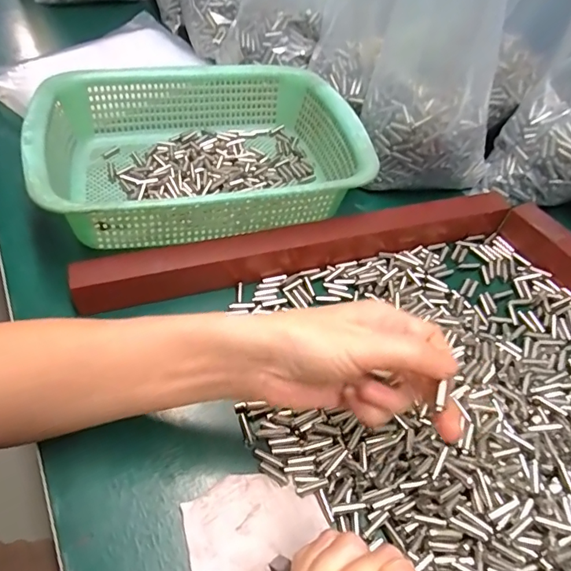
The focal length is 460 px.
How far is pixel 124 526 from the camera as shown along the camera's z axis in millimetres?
282

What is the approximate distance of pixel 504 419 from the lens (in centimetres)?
32.9

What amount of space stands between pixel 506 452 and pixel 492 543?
56 millimetres

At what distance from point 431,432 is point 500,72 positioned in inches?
15.77

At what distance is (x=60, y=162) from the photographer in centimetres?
43.0

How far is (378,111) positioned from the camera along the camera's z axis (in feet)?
1.467

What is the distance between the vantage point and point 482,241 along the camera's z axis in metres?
0.464

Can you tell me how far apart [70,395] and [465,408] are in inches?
10.08

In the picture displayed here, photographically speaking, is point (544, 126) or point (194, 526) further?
point (544, 126)

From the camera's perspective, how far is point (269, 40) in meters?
0.531

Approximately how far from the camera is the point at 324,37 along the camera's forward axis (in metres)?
0.518

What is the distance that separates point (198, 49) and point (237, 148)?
237 millimetres

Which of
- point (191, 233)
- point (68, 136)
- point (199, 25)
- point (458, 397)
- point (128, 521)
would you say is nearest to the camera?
point (128, 521)

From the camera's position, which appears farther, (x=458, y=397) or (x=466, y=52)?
(x=466, y=52)

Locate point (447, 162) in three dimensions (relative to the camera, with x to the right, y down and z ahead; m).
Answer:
(0.160, -0.122, 0.459)

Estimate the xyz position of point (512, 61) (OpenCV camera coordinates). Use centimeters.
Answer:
(24.9, -24.6, 50.5)

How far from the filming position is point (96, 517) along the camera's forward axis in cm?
28.2

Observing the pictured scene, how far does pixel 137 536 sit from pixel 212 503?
47 millimetres

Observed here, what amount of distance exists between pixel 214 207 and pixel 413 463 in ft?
0.798

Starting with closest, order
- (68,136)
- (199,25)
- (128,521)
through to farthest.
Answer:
(128,521)
(68,136)
(199,25)

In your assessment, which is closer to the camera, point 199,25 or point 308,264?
point 308,264

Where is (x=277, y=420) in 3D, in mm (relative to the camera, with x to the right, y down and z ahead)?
(-6, 93, 327)

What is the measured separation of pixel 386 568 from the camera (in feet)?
0.636
